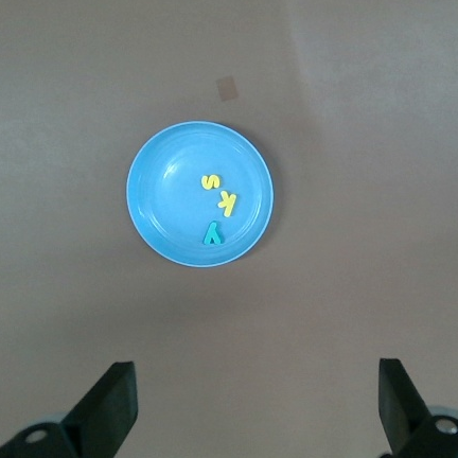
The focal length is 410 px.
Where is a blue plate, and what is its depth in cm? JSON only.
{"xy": [179, 218], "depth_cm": 57.7}
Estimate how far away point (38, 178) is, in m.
0.575
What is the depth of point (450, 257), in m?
0.591
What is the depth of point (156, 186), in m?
0.567
